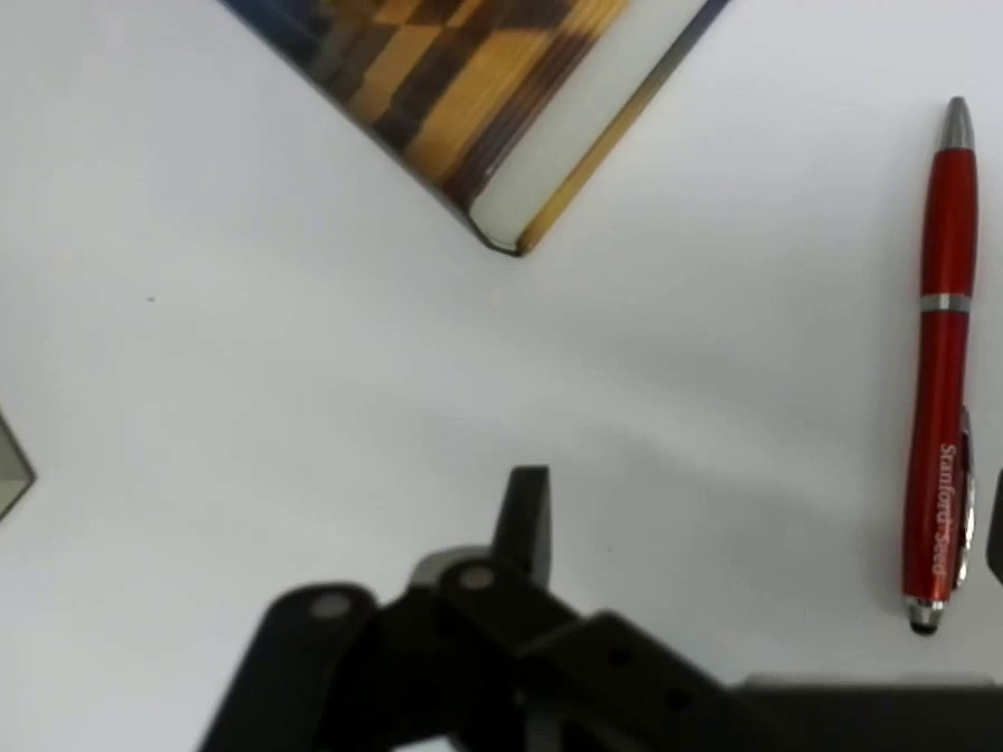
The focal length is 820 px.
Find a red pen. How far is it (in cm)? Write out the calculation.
Position in the image: (937, 534)
Endpoints: (935, 631), (949, 107)
Span in pixels = sqrt((949 - 935)**2 + (631 - 107)**2) = 524 px
Real span ~ 13.4 cm
Depth = focal length * real span / span in pixels = 820 * 13.4 / 524 = 21.0 cm
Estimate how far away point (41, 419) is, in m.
0.309
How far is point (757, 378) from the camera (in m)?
0.225
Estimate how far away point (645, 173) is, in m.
0.243
